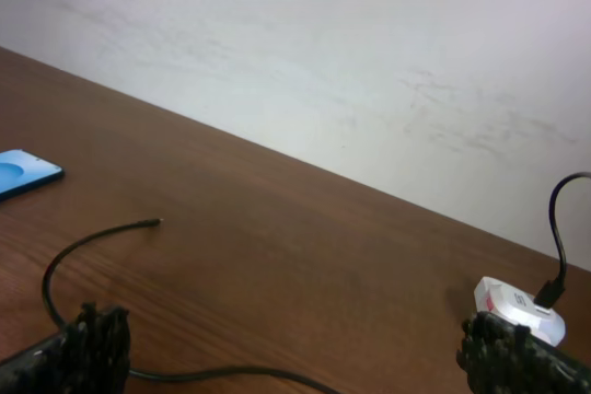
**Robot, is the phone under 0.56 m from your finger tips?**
yes

